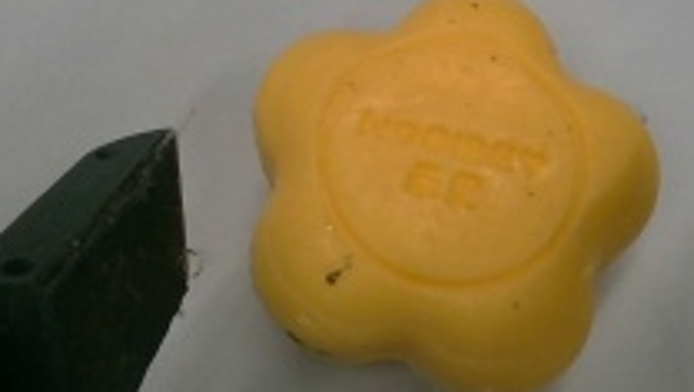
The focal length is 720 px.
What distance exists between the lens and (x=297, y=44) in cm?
11.4

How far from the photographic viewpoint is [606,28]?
0.485 ft

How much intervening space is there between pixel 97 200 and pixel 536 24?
0.073 m

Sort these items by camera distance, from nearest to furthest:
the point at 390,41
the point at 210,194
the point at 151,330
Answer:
the point at 151,330, the point at 390,41, the point at 210,194

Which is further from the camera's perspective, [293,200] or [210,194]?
[210,194]

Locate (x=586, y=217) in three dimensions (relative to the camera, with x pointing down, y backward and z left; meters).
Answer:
(0.003, -0.102, -0.034)

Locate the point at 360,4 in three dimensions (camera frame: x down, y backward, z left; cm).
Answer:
(-4.1, -15.1, -0.3)

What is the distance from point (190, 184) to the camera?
0.462 ft

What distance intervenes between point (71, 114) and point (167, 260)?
6.8cm

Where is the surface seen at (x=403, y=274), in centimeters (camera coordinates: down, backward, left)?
(1.1, -10.0, -0.8)

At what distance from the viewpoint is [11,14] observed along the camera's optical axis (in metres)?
0.153

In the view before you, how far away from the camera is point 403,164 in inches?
4.08

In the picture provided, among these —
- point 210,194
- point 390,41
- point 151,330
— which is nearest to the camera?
point 151,330

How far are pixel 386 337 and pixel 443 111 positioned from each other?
3.3cm

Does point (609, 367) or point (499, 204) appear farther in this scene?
point (609, 367)

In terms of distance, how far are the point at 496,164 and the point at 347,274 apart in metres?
0.026

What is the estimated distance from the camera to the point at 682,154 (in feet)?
0.458

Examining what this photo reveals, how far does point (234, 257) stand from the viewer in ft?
0.448

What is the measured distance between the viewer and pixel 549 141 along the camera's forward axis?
104 millimetres

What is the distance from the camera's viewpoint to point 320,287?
0.101m

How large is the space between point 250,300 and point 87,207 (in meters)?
0.060

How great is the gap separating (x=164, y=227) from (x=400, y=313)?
0.110 ft

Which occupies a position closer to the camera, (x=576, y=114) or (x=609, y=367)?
(x=576, y=114)
